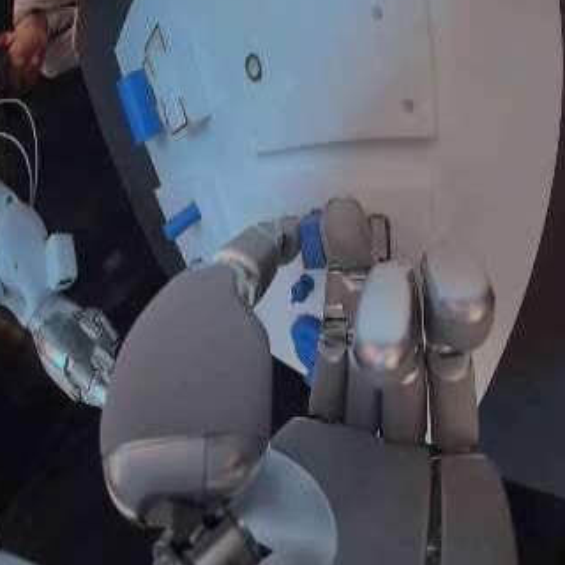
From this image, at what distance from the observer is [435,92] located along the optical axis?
0.223 feet

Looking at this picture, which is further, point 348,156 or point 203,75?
point 203,75

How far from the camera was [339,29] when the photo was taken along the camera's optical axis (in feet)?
0.245

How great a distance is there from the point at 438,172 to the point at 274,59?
89mm

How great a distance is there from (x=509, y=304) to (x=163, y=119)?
11.13 inches

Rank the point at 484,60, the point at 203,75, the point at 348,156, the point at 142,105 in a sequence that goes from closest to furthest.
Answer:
the point at 484,60 → the point at 348,156 → the point at 203,75 → the point at 142,105

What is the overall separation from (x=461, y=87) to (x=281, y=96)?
0.084 m

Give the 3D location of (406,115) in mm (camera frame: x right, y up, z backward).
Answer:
(48, 53, -77)

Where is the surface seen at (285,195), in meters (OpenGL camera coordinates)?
(0.001, 0.044, -0.148)

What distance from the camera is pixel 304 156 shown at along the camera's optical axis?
124 millimetres

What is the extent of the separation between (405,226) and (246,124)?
0.105 m

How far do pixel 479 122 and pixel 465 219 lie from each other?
3.4 cm

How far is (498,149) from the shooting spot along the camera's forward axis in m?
0.061

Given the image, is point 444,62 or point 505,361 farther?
point 505,361

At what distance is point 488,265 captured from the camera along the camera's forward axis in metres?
0.085

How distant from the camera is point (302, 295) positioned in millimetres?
173

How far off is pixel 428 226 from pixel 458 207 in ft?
0.054

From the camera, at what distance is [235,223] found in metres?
0.201

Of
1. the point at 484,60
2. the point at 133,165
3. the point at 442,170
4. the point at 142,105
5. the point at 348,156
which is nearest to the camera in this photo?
the point at 484,60

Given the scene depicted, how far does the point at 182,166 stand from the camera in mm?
221

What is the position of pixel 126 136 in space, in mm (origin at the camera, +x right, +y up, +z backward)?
(-239, 174, -297)

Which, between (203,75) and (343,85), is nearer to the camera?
(343,85)

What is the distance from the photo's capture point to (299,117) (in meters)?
0.110
